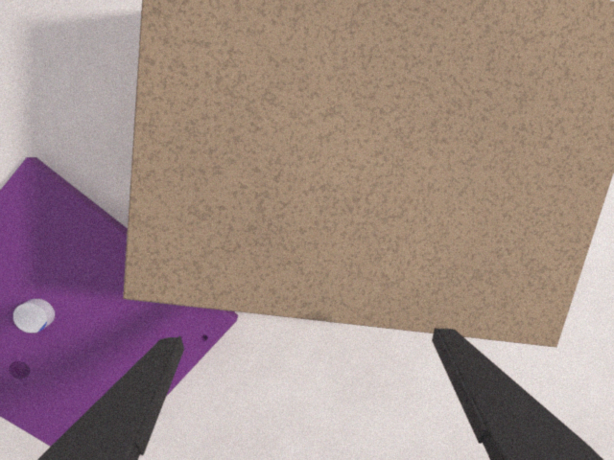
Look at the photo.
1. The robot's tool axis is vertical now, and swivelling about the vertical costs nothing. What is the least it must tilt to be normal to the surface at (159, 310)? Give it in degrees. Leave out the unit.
0
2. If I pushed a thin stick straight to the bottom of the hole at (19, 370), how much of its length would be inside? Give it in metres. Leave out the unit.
0.005
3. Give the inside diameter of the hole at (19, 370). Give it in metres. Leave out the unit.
0.013
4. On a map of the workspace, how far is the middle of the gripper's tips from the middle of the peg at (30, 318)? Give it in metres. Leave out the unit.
0.161
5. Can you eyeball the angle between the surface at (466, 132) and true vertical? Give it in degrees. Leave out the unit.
90
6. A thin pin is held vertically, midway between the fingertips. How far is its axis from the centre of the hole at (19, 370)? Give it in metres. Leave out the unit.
0.189
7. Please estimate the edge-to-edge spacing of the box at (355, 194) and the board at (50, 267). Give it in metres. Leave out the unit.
0.013
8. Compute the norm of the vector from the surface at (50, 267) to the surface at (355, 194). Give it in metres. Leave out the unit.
0.191
